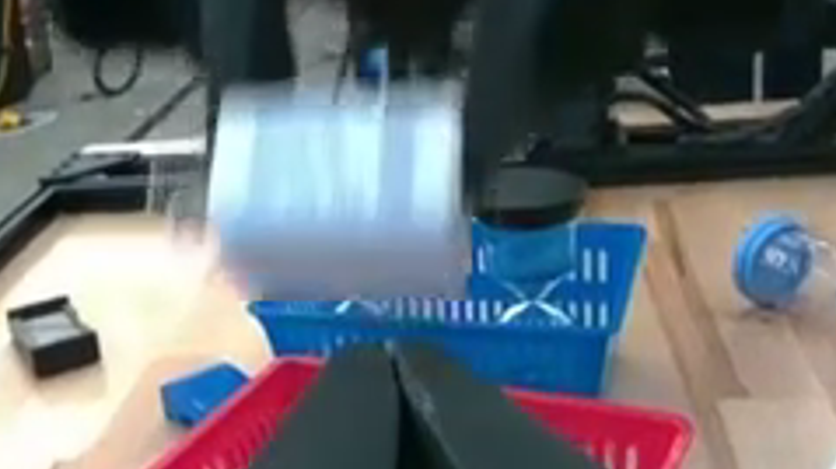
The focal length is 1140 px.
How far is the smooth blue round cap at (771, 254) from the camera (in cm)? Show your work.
Actual span ~ 4.3 cm
Opposite edges: (771, 215), (771, 306)
Span in the image = 306 - 215 = 91 px
Distance from the camera = focal length * actual span / span in the image = 1140 * 4.3 / 91 = 53.9 cm
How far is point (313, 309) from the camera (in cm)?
46.4
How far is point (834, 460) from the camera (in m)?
0.421
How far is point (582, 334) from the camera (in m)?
0.428
